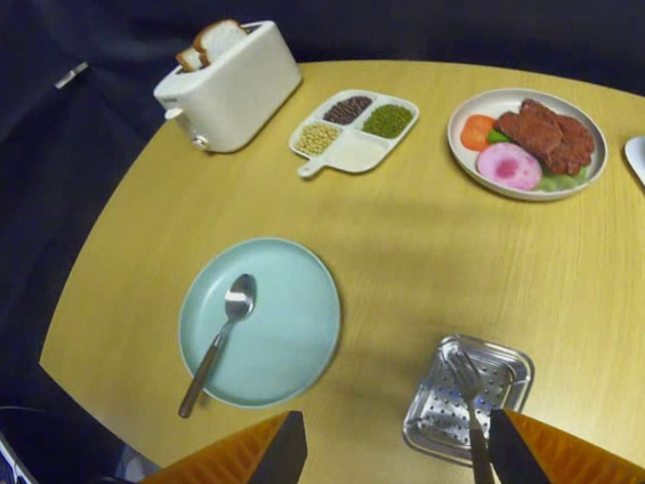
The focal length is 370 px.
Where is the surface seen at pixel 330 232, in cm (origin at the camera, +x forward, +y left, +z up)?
(44.3, -0.9, 1.3)

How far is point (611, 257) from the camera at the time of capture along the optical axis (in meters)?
0.31

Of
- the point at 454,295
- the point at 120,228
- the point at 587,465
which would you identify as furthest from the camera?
the point at 120,228

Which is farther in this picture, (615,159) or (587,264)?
(615,159)

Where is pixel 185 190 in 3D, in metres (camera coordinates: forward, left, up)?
(0.582, 0.227, 0.099)

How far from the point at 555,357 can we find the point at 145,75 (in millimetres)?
1112

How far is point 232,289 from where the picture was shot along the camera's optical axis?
0.43 metres

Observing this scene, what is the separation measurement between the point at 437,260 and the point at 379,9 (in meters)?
0.51

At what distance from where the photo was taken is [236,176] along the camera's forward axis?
21.86 inches

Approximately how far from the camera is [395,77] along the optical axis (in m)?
0.58

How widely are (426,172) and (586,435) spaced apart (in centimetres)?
38.2

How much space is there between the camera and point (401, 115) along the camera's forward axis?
49.7cm

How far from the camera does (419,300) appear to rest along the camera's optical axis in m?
0.36

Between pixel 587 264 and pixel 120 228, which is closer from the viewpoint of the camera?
pixel 587 264

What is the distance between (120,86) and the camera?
862mm

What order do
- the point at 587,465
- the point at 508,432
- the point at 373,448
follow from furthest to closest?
the point at 373,448 > the point at 508,432 > the point at 587,465

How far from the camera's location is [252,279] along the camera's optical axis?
1.423 ft

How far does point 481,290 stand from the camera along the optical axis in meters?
0.34

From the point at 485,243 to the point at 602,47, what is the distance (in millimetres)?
450

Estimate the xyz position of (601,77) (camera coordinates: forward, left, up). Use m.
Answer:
(0.444, -0.442, 0.344)

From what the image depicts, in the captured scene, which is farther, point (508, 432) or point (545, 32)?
point (545, 32)

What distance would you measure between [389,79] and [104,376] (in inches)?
27.49

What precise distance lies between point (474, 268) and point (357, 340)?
14.6 cm
